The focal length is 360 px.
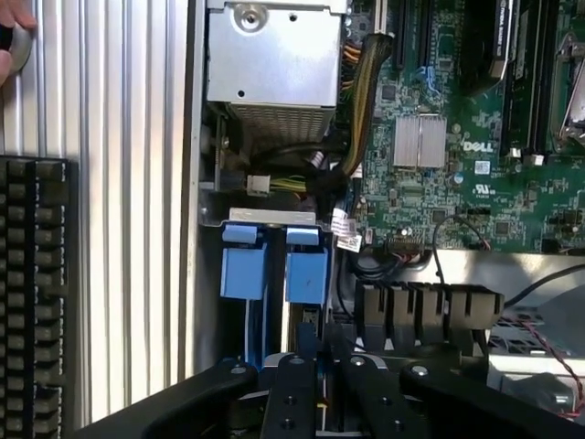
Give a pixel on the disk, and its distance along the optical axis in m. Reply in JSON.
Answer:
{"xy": [307, 273], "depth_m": 0.187}

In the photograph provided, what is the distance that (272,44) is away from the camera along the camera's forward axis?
0.17 meters

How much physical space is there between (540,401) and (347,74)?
25.5cm

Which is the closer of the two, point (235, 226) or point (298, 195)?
point (235, 226)

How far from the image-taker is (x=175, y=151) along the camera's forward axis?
346 mm

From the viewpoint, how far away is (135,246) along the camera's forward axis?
353 millimetres

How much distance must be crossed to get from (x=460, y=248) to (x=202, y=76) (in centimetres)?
26.5

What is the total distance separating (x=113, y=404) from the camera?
364mm

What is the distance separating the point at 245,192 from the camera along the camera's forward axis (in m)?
0.24

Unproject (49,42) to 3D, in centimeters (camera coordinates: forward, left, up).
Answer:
(33.8, 23.0, 17.2)

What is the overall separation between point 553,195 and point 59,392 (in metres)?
0.49

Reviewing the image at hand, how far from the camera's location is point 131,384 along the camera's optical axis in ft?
1.19

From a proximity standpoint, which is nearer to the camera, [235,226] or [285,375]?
[285,375]

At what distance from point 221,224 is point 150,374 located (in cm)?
25.7

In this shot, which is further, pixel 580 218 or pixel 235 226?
pixel 580 218

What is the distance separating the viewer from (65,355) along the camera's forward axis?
0.34 m

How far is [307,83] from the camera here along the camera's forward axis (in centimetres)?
17.2

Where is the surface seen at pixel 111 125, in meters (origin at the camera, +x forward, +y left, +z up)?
(0.343, 0.174, 0.094)
